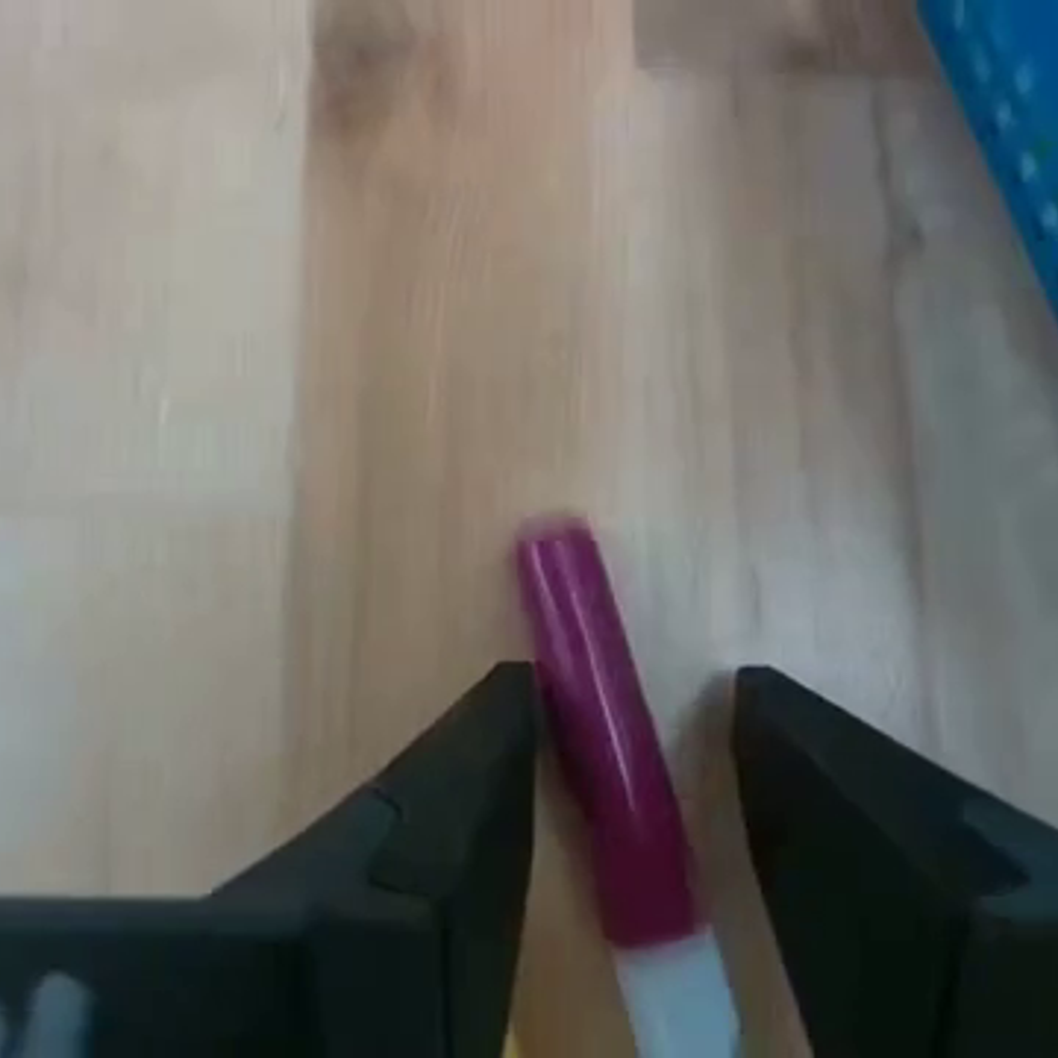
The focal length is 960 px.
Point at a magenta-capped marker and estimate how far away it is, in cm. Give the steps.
Position in the image: (603, 771)
Edge pixels: (581, 805), (668, 780)
Size in the image = √((668 - 581)² + (805 - 780)²) = 91 px
Real size ≈ 1.0 cm
Distance from the camera = focal length · real size / size in the image = 960 · 1.0 / 91 = 10.5 cm
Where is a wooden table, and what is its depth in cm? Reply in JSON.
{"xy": [13, 442], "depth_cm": 11.7}
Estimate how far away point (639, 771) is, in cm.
10.5
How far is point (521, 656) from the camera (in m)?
0.11
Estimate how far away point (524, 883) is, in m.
0.09
